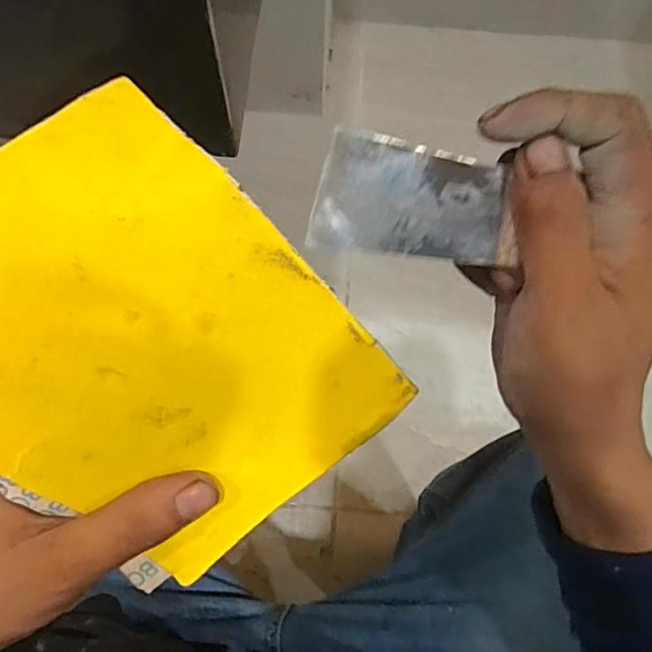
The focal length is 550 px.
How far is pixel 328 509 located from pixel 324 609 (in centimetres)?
41.8

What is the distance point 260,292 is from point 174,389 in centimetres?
4.7

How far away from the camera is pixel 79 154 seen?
0.568 feet

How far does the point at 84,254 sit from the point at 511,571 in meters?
0.335

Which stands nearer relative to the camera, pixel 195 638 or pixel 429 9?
pixel 195 638

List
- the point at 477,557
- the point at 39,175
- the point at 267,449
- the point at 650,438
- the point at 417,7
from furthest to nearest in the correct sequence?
1. the point at 417,7
2. the point at 650,438
3. the point at 477,557
4. the point at 267,449
5. the point at 39,175

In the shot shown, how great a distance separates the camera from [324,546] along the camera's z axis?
804 mm

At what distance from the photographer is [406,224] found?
0.640 feet

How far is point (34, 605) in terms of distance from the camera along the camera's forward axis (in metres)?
0.194

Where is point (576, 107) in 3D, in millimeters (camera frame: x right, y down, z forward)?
(80, -70, 176)

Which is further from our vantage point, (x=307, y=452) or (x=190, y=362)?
(x=307, y=452)

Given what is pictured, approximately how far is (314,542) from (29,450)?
67.6 cm

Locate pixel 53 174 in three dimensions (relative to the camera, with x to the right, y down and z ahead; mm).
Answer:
(-85, -47, 172)

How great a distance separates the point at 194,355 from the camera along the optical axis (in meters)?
0.192

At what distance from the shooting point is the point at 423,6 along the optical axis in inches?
43.44

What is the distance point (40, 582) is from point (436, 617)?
0.279 metres

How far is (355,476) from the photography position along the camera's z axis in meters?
0.830

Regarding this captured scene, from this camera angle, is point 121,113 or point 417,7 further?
point 417,7

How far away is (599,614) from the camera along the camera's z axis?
0.280 m

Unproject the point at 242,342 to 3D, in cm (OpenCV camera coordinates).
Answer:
(-2.9, 0.6, 19.5)

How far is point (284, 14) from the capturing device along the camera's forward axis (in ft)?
3.490

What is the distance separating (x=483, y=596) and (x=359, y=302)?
1.984 ft

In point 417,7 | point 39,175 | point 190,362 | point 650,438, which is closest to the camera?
point 39,175
